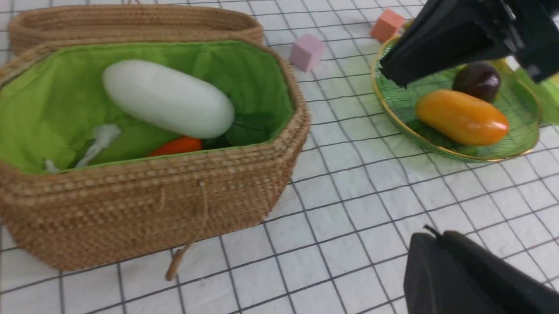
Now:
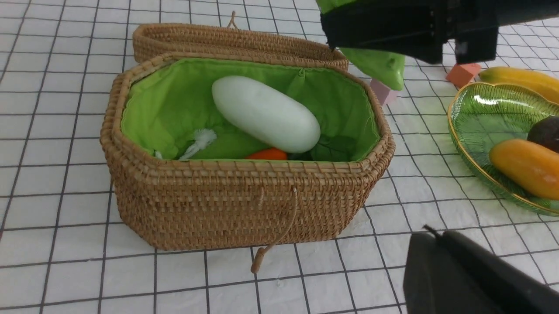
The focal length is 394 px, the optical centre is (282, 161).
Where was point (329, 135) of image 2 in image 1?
[246, 113]
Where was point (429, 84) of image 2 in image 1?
[353, 43]
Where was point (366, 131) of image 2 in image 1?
[277, 107]
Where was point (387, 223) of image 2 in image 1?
[316, 197]
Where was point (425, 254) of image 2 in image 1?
on the gripper
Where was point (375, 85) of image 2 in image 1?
[296, 51]
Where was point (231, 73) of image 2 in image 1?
[119, 59]
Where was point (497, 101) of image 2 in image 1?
hidden
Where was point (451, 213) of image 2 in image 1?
[380, 175]
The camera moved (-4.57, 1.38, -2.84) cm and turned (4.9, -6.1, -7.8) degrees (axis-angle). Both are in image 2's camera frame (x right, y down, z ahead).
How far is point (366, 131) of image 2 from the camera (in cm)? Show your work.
Same point in image 1: (277, 107)
Lens distortion: small
With the camera's turn undone = (277, 107) rotated by (-4.9, 6.1, 7.8) degrees = (324, 143)
Shift in x = 324 - 366 = -42 px
Pixels from centre = 324 - 282 = 42 px
Depth = (focal length × move right - pixels from centre × move ahead) / shift = (394 × (-4.57) - 42 × (-2.84)) / (-42) = (-1800.58 - (-119.28)) / (-42) = -1681.3 / (-42) = 40.0 cm
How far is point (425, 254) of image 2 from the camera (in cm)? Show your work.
Same point in image 1: it moves with the camera, so can't triangulate
Depth ≈ 10.2 cm
